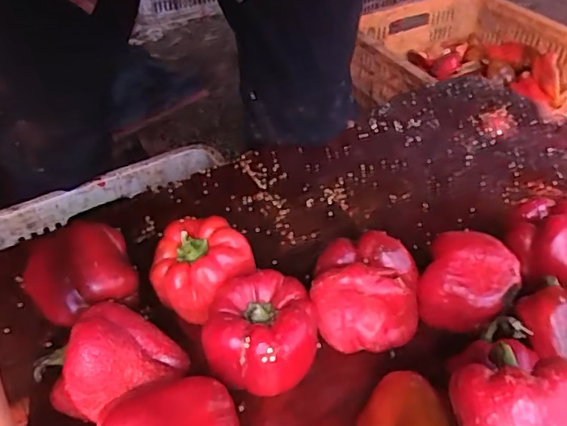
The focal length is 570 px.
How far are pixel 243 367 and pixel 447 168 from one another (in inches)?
14.43

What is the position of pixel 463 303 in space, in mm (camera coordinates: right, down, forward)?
(140, 70, 443)

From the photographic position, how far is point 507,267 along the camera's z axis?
447 millimetres

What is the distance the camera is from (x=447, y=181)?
2.121ft

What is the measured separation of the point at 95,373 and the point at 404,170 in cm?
41.2

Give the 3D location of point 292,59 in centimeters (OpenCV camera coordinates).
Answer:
(1.0, -16.8, 62.7)

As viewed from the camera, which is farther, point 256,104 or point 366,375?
point 256,104

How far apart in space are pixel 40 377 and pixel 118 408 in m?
0.11

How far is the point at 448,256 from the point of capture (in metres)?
0.45

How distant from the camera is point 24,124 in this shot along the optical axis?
0.62 metres

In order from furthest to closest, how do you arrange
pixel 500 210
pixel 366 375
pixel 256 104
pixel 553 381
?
pixel 256 104 > pixel 500 210 > pixel 366 375 > pixel 553 381

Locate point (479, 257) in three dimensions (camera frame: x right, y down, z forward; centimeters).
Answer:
(15.4, 3.5, 45.1)

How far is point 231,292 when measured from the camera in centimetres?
45.0

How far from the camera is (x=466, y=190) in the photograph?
631mm

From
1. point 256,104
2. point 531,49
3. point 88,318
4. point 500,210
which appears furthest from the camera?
point 531,49

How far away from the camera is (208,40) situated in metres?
1.76

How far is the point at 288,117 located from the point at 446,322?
1.039 feet

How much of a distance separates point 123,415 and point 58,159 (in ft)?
1.39

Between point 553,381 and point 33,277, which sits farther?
point 33,277

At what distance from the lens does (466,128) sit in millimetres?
721

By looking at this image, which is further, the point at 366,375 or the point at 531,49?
the point at 531,49

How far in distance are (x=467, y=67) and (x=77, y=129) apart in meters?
0.79

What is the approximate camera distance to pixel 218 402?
0.38 m
